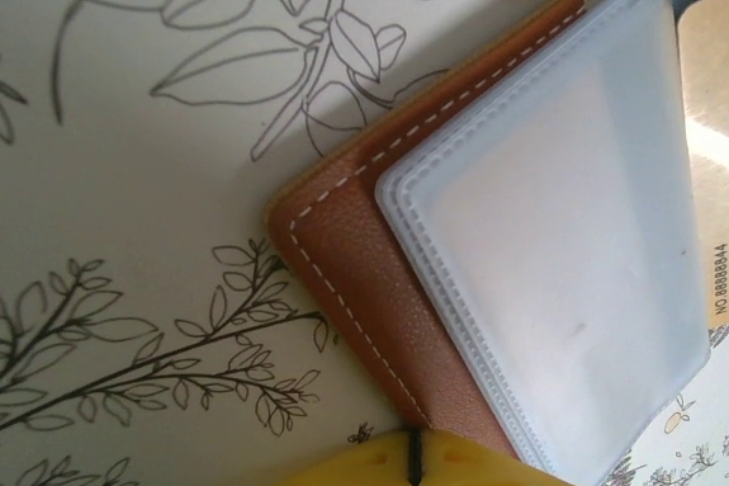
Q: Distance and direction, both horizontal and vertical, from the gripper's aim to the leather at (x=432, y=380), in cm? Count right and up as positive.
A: (+0.3, +1.8)
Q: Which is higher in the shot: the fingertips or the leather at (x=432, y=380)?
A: the leather at (x=432, y=380)
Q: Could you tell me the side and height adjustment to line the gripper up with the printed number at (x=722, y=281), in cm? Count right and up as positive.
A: (+7.8, +1.6)
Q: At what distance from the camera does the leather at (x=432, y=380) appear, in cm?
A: 8.5
